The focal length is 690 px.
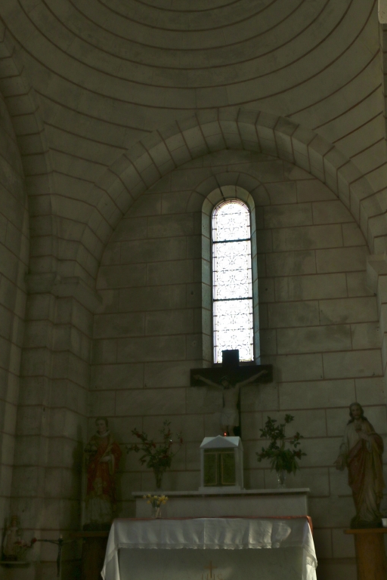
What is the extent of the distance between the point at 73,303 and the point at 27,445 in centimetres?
203

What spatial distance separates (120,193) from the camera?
10575 millimetres

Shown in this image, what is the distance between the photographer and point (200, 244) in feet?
35.0

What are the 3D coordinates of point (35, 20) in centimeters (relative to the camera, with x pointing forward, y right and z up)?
(922, -213, 364)

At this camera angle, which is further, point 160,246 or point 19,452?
point 160,246

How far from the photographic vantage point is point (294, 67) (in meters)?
9.64

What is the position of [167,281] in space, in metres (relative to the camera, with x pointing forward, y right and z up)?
(10.60, -0.40, 0.14)

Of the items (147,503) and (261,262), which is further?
(261,262)

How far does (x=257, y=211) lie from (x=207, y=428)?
3389 millimetres

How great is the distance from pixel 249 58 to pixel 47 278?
430 centimetres

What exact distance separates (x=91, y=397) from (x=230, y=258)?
2986 millimetres

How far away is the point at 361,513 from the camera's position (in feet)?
27.3

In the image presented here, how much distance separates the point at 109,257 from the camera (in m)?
11.0

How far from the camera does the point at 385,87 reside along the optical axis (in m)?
8.76

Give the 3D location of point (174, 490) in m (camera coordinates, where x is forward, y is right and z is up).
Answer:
(9.58, -0.25, -2.74)

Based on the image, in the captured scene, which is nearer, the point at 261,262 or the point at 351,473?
the point at 351,473

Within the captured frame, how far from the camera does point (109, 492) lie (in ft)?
30.6

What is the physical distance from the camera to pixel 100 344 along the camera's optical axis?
10535 millimetres

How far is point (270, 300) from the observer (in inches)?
399

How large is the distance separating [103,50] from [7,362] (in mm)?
4583

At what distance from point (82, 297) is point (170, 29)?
13.6 feet
